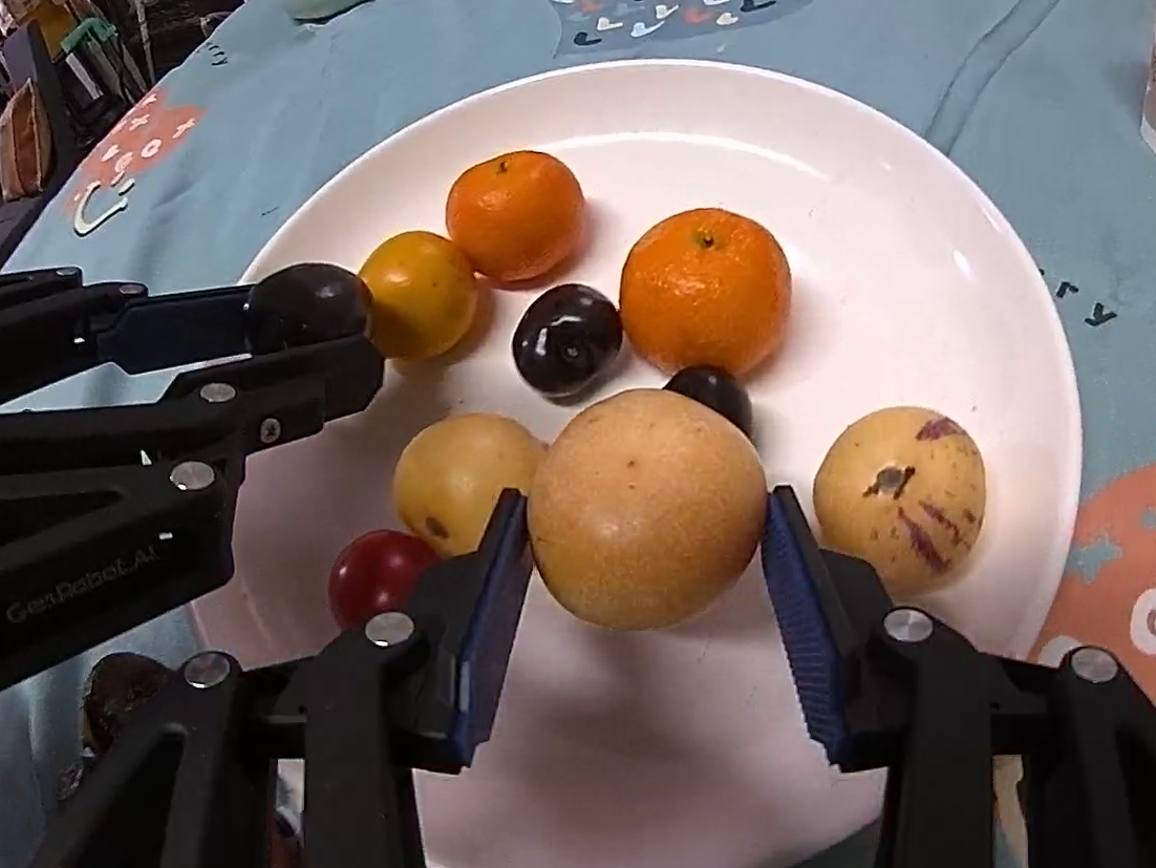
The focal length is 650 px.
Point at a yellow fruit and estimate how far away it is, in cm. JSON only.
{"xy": [422, 292], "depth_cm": 17.5}
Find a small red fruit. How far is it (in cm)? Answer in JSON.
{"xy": [378, 575], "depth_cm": 13.1}
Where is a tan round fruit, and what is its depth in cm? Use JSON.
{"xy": [647, 507], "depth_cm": 10.1}
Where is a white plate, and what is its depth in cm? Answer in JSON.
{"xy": [923, 245], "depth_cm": 18.0}
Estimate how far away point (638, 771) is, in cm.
12.1
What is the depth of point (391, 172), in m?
0.223
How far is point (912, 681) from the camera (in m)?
0.066
